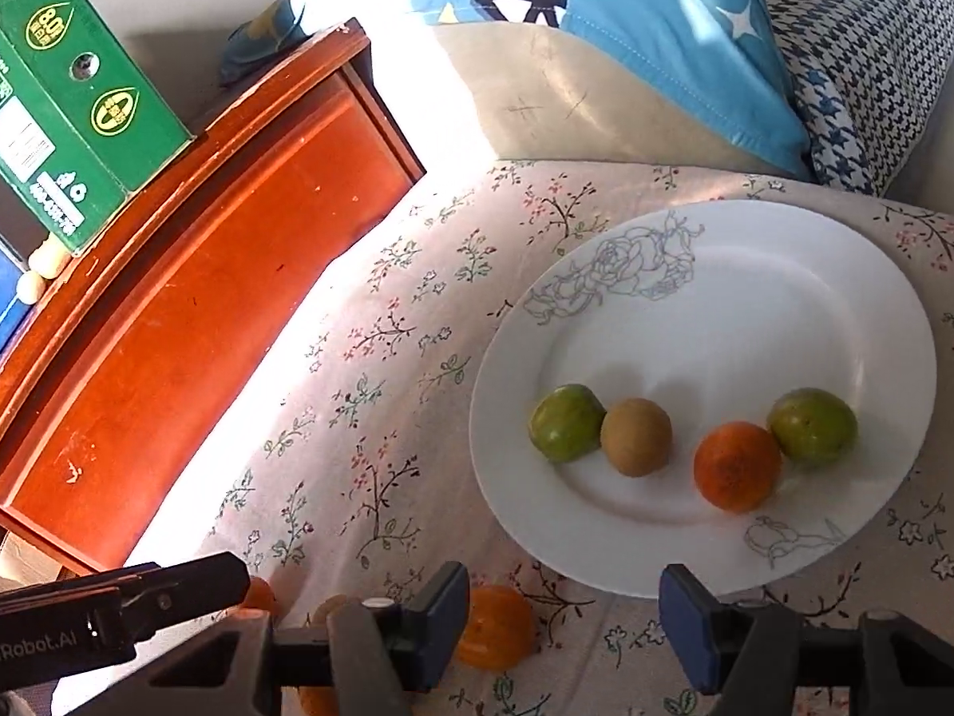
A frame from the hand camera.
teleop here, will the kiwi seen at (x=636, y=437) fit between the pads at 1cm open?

No

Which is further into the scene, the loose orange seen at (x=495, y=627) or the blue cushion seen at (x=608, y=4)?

The blue cushion

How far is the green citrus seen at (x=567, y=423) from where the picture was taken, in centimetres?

Approximately 23.5cm

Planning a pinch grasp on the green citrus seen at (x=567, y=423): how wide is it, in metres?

Approximately 0.032m

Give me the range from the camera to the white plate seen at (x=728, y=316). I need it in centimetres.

Approximately 26.1cm

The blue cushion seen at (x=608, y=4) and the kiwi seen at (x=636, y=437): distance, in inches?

Approximately 9.1in

